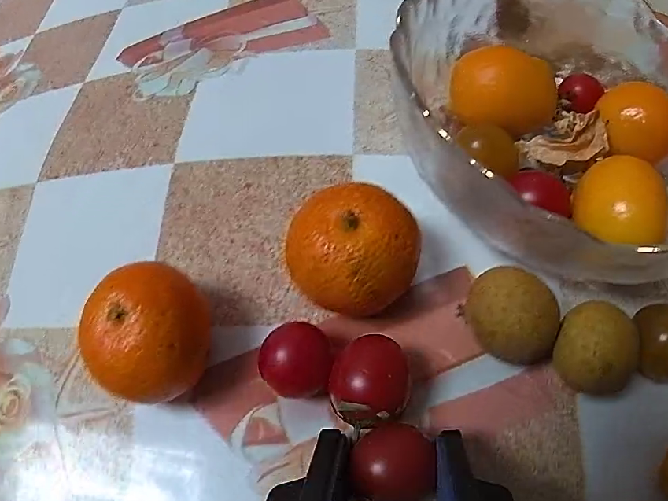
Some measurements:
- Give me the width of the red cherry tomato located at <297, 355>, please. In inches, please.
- Roughly 0.8 inches
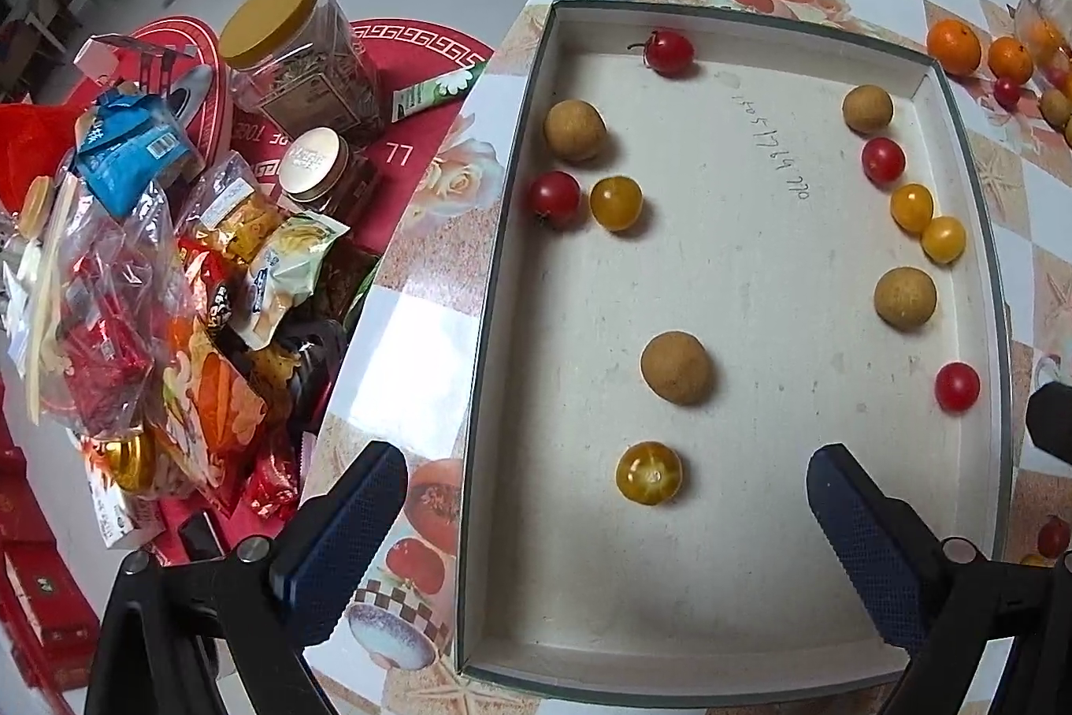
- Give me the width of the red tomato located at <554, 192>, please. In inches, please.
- Roughly 0.9 inches
